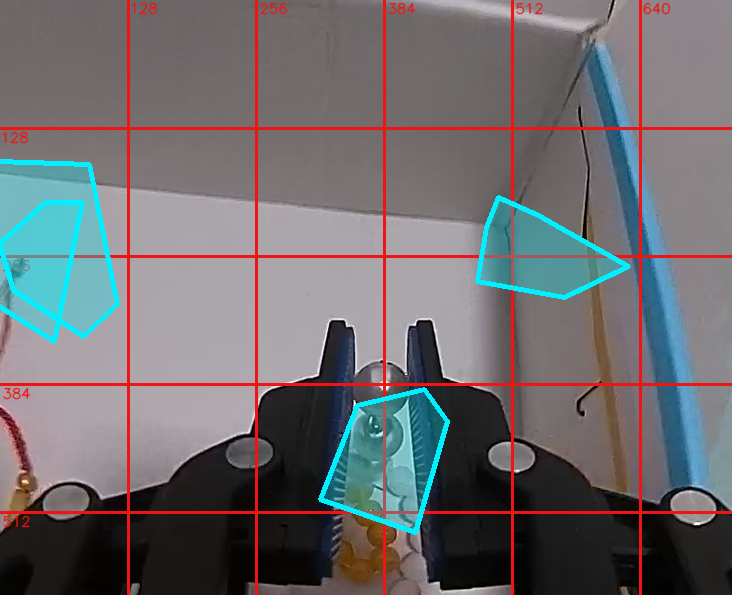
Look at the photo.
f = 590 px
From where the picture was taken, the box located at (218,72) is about 205 mm away.
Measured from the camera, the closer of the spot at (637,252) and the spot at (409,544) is the spot at (637,252).
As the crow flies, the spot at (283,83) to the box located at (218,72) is 25 mm.
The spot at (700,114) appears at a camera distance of 343 mm.
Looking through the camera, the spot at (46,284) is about 243 mm away.
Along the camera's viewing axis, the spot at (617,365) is 152 mm out.
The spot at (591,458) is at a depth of 164 mm.
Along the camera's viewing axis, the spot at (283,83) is 208 mm out.
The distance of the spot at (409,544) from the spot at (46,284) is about 190 mm.
